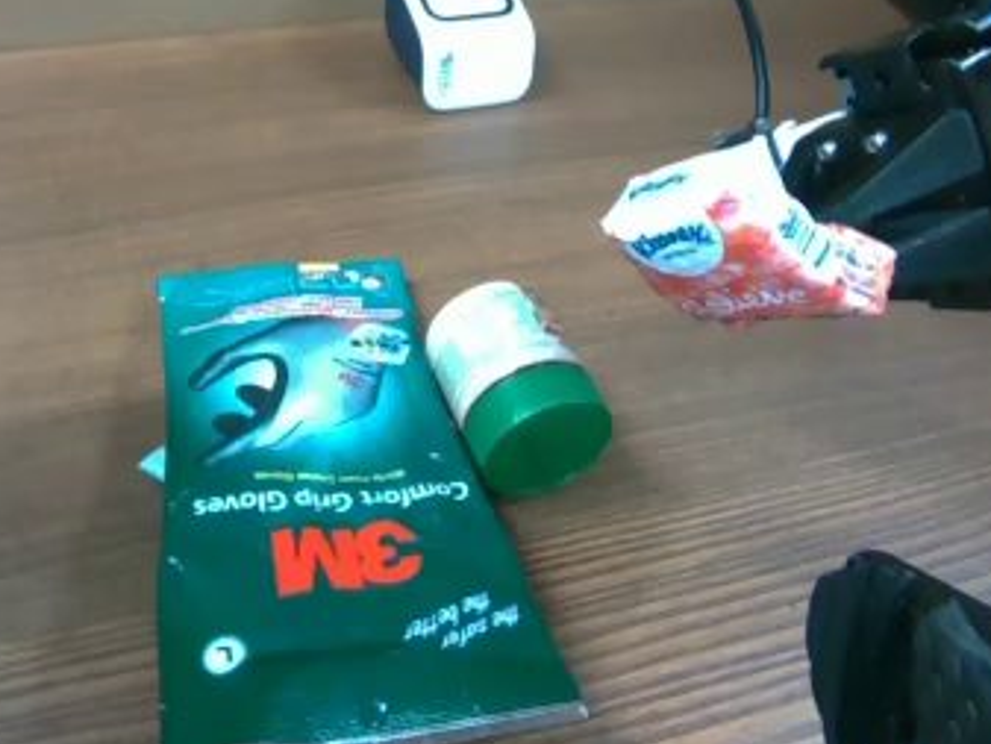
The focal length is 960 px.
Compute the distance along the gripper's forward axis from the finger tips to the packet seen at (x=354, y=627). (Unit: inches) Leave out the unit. 7.0
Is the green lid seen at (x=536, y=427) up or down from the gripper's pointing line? down
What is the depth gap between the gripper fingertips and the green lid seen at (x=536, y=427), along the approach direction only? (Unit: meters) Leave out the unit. 0.276
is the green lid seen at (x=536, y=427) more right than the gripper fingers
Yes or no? yes
